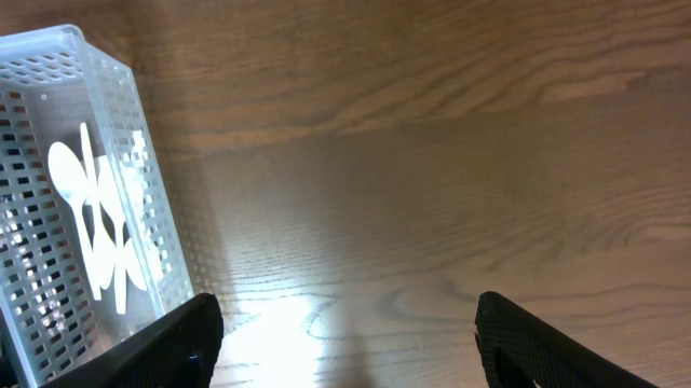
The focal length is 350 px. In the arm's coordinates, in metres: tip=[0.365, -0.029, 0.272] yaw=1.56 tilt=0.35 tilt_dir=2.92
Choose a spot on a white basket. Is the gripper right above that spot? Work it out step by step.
White basket: pixel (68, 86)
Going straight down, the gripper lands at: (324, 200)
Error right in the image ≈ -0.252 m
Error up in the image ≈ 0.117 m
Image right, in the arm's axes = (cos(yaw), sin(yaw)) = (cos(1.56), sin(1.56)) = (0.011, 1.000)
Image up, in the arm's axes = (-sin(yaw), cos(yaw)) = (-1.000, 0.011)
Move = error right · image right + error up · image up = -0.252 · (0.011, 1.000) + 0.117 · (-1.000, 0.011) = (-0.120, -0.251) m
Goal = tip + move = (0.365, -0.029) + (-0.120, -0.251) = (0.245, -0.280) m
Distance to move = √((-0.120)² + (-0.251)²) = 0.278 m
Lined up (within 0.02 m)? 0.278 ≥ 0.02, so no
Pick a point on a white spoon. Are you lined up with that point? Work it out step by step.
White spoon: pixel (66, 170)
Going straight down, the gripper lands at: (324, 200)
Error right in the image ≈ -0.253 m
Error up in the image ≈ 0.034 m
Image right, in the arm's axes = (cos(yaw), sin(yaw)) = (cos(1.56), sin(1.56)) = (0.011, 1.000)
Image up, in the arm's axes = (-sin(yaw), cos(yaw)) = (-1.000, 0.011)
Move = error right · image right + error up · image up = -0.253 · (0.011, 1.000) + 0.034 · (-1.000, 0.011) = (-0.037, -0.253) m
Goal = tip + move = (0.365, -0.029) + (-0.037, -0.253) = (0.328, -0.282) m
Distance to move = √((-0.037)² + (-0.253)²) = 0.256 m
Lined up (within 0.02 m)? 0.256 ≥ 0.02, so no
